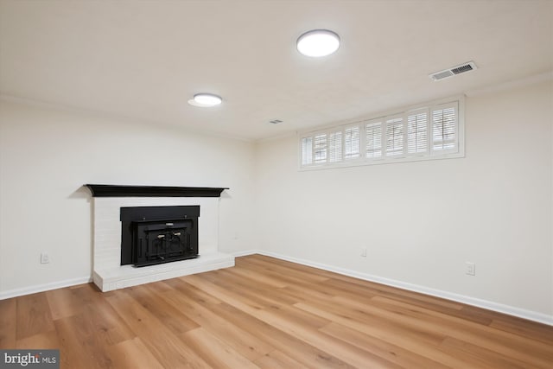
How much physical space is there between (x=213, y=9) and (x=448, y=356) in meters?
2.91

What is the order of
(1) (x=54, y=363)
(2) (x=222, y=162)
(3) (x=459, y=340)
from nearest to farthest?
(1) (x=54, y=363), (3) (x=459, y=340), (2) (x=222, y=162)

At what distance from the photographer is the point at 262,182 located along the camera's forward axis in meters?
5.88

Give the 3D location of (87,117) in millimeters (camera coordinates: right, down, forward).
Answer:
(-2614, -921, 3998)

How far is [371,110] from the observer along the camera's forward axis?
3.91 metres

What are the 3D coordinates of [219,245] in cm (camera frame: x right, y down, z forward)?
(-108, 115, 541)

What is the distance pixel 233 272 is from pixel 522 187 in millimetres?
3732

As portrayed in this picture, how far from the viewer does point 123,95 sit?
3355 millimetres

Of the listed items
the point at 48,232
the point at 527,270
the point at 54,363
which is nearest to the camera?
the point at 54,363

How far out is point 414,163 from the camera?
3668 mm

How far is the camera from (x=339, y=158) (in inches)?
179

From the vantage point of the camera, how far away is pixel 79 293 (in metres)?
3.48

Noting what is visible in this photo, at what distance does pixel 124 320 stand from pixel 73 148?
2.47m

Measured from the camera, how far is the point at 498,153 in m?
3.02

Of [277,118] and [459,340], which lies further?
[277,118]

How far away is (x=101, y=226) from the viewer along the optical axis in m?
3.99

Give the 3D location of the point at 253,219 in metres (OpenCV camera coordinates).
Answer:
(-0.47, 0.71, 5.97)

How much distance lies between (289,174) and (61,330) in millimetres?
3816

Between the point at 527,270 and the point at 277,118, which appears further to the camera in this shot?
the point at 277,118

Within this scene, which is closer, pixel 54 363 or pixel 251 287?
pixel 54 363

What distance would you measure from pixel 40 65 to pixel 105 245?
242 centimetres

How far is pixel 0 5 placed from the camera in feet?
5.72

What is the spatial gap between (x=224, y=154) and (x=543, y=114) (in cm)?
451
